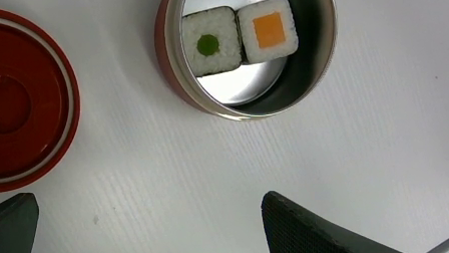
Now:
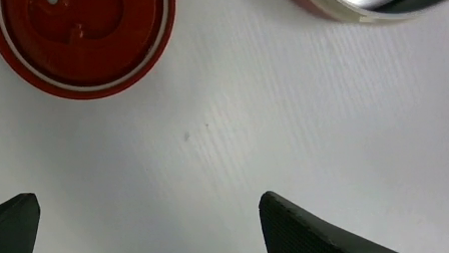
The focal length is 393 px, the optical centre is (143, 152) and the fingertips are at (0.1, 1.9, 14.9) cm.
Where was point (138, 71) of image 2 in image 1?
[47, 162]
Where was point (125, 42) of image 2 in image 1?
[34, 136]
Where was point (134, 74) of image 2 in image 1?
[44, 165]
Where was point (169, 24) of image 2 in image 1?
[75, 119]
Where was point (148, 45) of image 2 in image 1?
[56, 138]
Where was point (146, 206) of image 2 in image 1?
out of view
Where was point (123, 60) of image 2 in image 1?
[33, 152]
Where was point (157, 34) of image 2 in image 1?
[64, 128]
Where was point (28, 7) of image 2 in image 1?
out of view
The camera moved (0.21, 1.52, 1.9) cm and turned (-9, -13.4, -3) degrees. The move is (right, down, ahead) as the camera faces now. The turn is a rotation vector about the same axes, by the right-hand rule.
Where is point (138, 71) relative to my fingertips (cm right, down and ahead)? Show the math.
In image 1: (47, 162)
Lens distortion: small
Without the rotation = (47, 162) rotated by (9, 13.4, 3) degrees = (142, 98)
Disparity in y = 98 - 71 = 27 px
Pixels from centre = 98 - 152 = -54 px
Depth = (focal length × move down - pixels from centre × move ahead) / disparity = (393 × 1.52 - (-54) × 1.9) / 27 = (597.36 - (-102.6)) / 27 = 699.96 / 27 = 25.9 cm
Right of the camera = (x - centre x) × depth / focal length = (138 - 143) × 25.9 / 393 = -0.3 cm
Down from the camera = (y - centre y) × depth / focal length = (71 - 152) × 25.9 / 393 = -5.3 cm
From the fingertips = (right, down, depth) - fingertips = (-0.3, -5.3, 25.9) - (0.1, 1.9, 14.9) = (-0.4, -7.2, 11.0) cm
Between the fingers? no
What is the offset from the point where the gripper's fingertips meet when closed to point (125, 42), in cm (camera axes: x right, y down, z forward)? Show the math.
In image 1: (34, 136)
Lens distortion: small
Without the rotation = (34, 136) rotated by (9, 13.4, 3) degrees = (130, 71)
Disparity in y = 71 - 42 = 29 px
Pixels from centre = 71 - 152 = -81 px
Depth = (focal length × move down - pixels from centre × move ahead) / disparity = (393 × 1.52 - (-81) × 1.9) / 29 = (597.36 - (-153.9)) / 29 = 751.26 / 29 = 25.9 cm
Right of the camera = (x - centre x) × depth / focal length = (125 - 143) × 25.9 / 393 = -1.2 cm
Down from the camera = (y - centre y) × depth / focal length = (42 - 152) × 25.9 / 393 = -7.2 cm
From the fingertips = (right, down, depth) - fingertips = (-1.2, -7.2, 25.9) - (0.1, 1.9, 14.9) = (-1.3, -9.1, 11.0) cm
Between the fingers? no
